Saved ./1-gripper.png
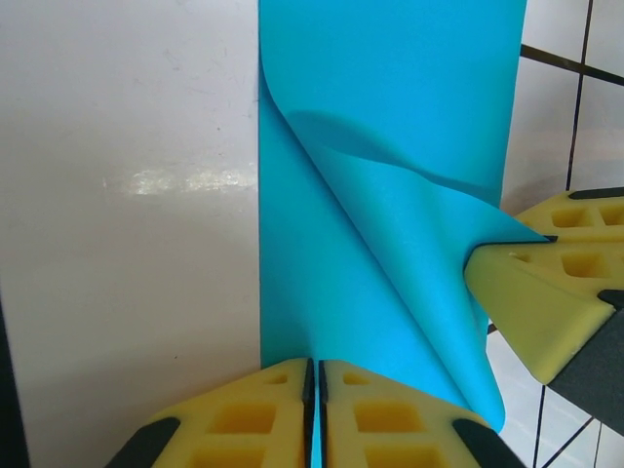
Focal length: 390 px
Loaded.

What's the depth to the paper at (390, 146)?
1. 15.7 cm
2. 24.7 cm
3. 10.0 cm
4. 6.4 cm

3. 10.0 cm

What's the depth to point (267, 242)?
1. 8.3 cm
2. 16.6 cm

1. 8.3 cm

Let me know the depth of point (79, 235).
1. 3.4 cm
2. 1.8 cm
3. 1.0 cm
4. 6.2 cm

4. 6.2 cm

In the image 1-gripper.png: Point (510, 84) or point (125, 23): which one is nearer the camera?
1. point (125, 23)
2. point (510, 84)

1. point (125, 23)

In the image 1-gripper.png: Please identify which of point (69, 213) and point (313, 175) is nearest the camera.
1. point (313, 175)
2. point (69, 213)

2. point (69, 213)

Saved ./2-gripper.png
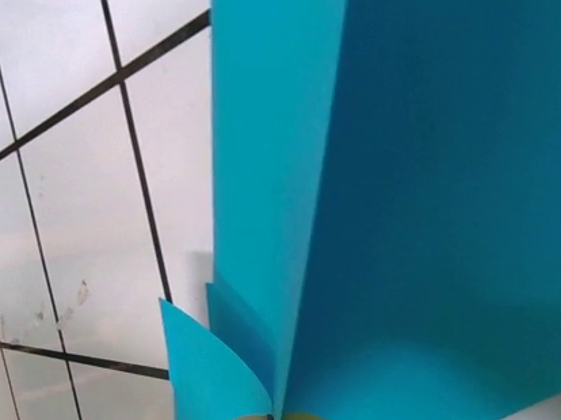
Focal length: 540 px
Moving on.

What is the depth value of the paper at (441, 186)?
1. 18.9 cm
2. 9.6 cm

2. 9.6 cm

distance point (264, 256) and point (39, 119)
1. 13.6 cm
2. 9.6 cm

1. 13.6 cm

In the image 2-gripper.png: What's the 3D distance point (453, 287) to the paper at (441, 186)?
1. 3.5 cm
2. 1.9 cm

2. 1.9 cm

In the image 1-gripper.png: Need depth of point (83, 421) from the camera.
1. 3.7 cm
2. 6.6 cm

2. 6.6 cm

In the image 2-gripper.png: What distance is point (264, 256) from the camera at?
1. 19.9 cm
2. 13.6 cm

2. 13.6 cm

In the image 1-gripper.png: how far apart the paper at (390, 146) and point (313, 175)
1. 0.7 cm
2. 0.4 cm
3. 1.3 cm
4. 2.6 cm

4. 2.6 cm

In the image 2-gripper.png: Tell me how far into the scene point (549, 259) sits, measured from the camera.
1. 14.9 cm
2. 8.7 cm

2. 8.7 cm

